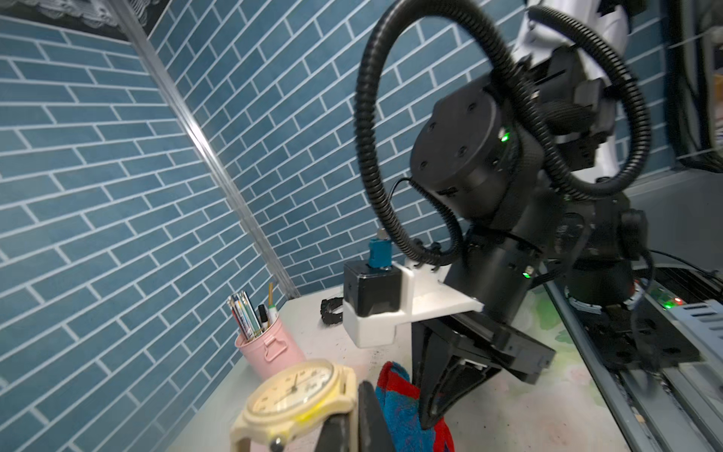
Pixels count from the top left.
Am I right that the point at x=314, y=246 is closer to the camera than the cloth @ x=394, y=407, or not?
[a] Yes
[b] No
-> [b] No
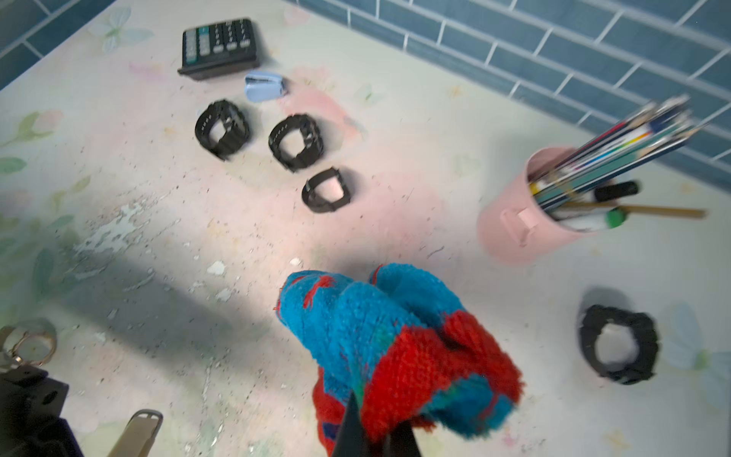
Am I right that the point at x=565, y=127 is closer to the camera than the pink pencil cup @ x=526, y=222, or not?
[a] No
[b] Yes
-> [a] No
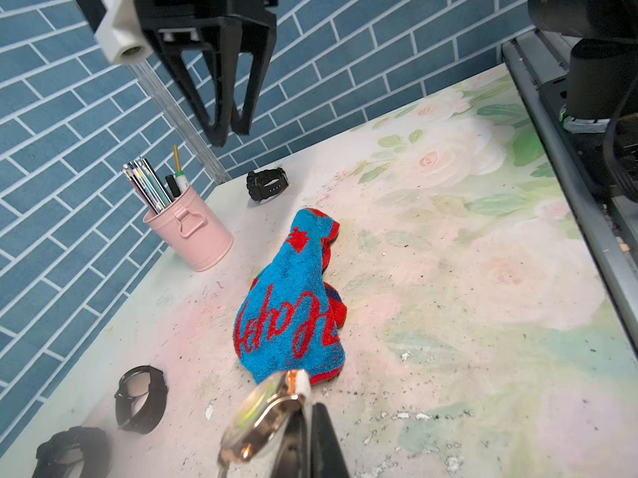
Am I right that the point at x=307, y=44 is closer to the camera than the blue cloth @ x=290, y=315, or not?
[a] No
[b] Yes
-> [a] No
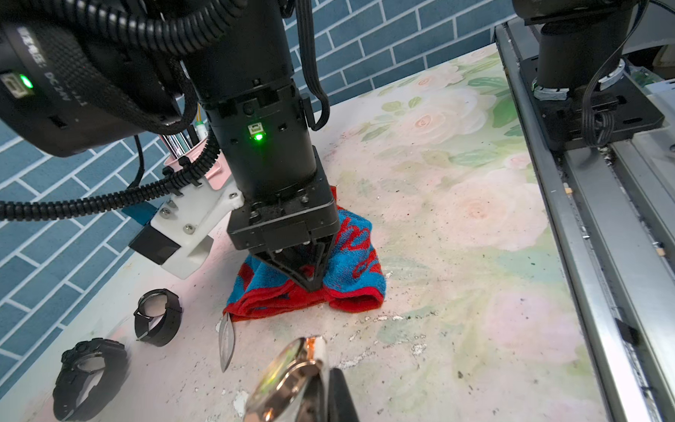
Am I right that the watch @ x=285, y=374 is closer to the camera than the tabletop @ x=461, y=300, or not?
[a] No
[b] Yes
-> [b] Yes
